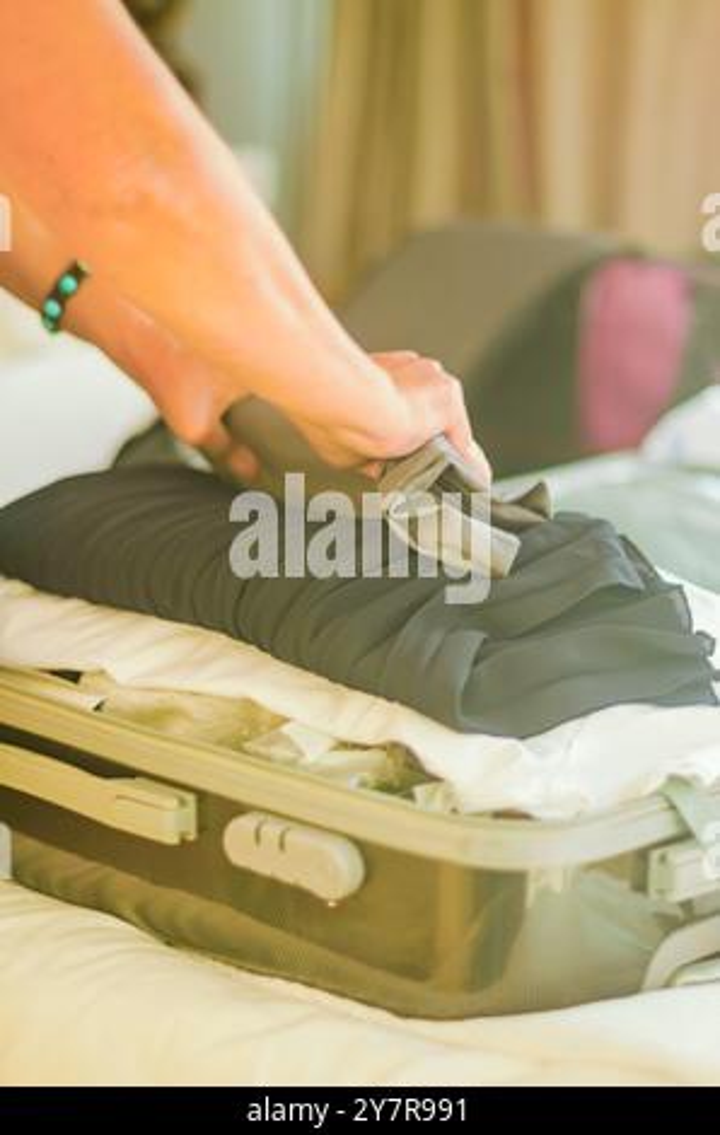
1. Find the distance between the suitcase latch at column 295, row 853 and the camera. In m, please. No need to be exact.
About 1.5 metres
